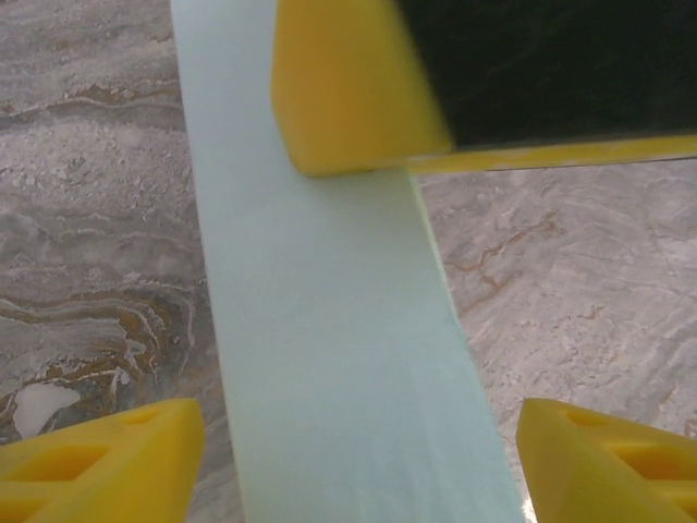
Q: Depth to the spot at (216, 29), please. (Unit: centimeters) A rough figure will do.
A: 9 centimeters
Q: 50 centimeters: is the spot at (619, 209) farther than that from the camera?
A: nope
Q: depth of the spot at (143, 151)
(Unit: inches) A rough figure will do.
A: 8 inches
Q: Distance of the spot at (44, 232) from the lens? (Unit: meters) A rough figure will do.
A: 0.18 meters
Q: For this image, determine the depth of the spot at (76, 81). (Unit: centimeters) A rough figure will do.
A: 22 centimeters
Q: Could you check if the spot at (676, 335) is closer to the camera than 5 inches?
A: nope
